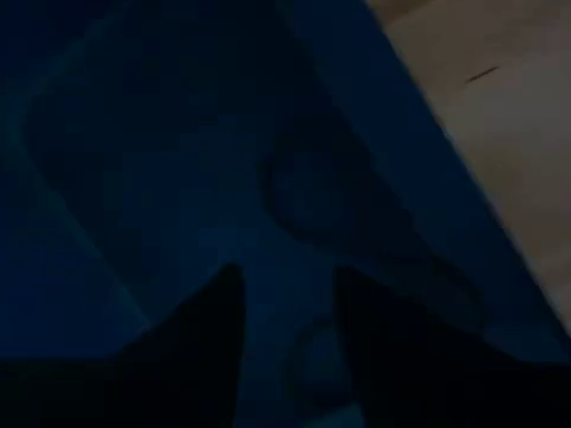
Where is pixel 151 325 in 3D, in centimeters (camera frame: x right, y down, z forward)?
(-5.5, 4.6, 15.5)

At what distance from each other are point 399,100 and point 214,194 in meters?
0.068

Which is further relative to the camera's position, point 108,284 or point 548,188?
point 108,284

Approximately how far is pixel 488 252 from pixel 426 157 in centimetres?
3.8

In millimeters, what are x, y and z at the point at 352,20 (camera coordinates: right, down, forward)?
(20, -58, 117)

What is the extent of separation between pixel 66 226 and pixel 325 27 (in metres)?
0.121

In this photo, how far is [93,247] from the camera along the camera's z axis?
5.90 inches

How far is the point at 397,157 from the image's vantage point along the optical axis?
0.412 feet

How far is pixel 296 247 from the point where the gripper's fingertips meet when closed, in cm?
2.8

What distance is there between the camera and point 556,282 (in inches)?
5.08

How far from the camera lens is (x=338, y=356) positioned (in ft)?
0.477

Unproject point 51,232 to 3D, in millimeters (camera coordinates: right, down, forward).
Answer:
(-94, 7, 147)

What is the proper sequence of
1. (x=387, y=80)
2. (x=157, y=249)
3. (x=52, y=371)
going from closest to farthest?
(x=52, y=371)
(x=387, y=80)
(x=157, y=249)

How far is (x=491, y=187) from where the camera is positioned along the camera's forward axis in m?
0.124

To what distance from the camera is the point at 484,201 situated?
12.6 cm

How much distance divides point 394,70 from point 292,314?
90 mm

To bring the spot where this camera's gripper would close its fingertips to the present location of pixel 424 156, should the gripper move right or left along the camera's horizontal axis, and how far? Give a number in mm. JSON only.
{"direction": "right", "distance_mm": 41}

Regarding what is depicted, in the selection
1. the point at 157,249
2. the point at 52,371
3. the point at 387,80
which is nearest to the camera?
the point at 52,371

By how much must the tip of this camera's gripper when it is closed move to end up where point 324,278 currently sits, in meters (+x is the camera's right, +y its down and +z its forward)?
(0.011, 0.003, 0.029)

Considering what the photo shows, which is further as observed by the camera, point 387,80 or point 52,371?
point 387,80

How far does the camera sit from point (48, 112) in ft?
0.452

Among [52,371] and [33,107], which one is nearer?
[52,371]

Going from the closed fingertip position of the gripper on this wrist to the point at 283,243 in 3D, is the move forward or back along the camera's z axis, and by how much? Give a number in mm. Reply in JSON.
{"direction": "forward", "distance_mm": 28}

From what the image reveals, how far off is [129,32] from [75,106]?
3.4 centimetres

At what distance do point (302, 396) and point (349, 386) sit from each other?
0.062 feet

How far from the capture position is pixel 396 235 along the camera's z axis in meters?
0.131

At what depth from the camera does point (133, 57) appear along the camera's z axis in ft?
0.420
